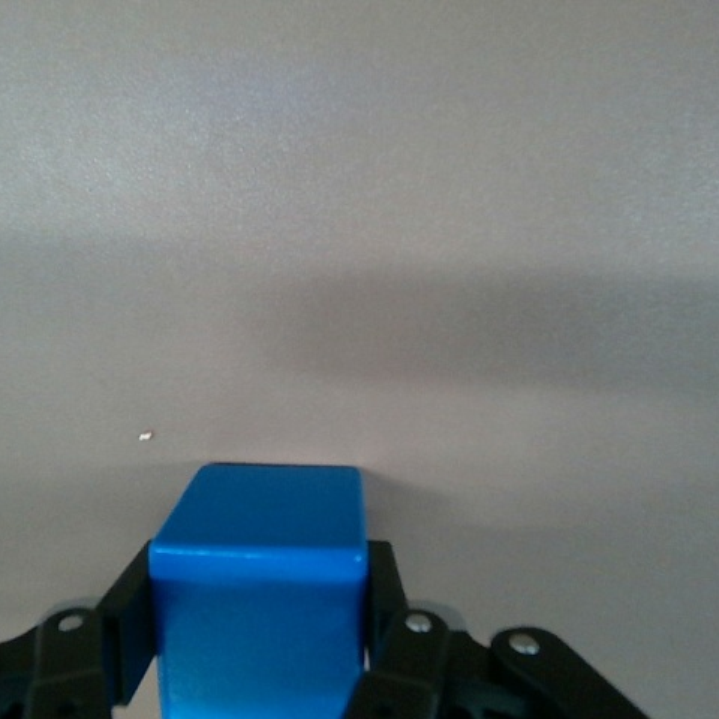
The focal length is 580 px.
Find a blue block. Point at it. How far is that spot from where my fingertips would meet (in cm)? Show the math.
Where the fingertips would meet: pixel (271, 572), depth: about 16.4 cm
Blue block: pixel (256, 557), depth: about 13.0 cm
Ahead = object depth - fingertip depth = 13.0 - 16.4 = -3.4 cm
Right of the fingertips: about -0.1 cm
Down from the fingertips: about -1.6 cm
Straight-line distance = sqrt(ahead^2 + right^2 + down^2) = sqrt((-3.4)^2 + (-0.1)^2 + (-1.6)^2) = 3.8 cm
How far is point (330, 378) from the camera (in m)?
0.166
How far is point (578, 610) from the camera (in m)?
0.174
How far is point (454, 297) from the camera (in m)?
0.158
